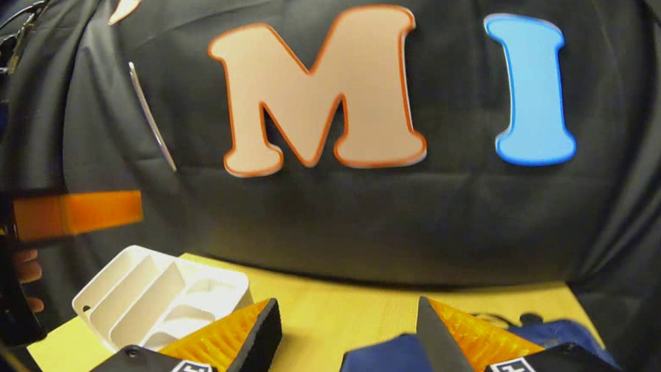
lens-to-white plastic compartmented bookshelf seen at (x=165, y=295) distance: 18 inches.
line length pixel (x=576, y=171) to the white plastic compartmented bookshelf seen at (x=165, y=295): 35 inches.
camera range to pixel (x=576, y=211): 15 inches.
